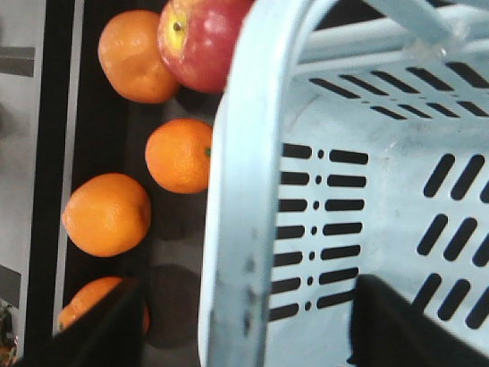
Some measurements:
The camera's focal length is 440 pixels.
Prompt: To wedge a folded napkin into the gap between the dark red apple @ [198, 30] and the orange @ [107, 214], which side of the dark red apple @ [198, 30] should it go against, from the camera's view: right or left?
Response: Left

Prompt: Where, left or right, would the orange @ [107, 214] be in a top-bottom flipped copy of the picture?
Response: Left

Prompt: Reading the photo as a north-up map, which of the dark red apple @ [198, 30] or the orange @ [107, 214] would you reach first when walking in from its southern edge?
Response: The orange

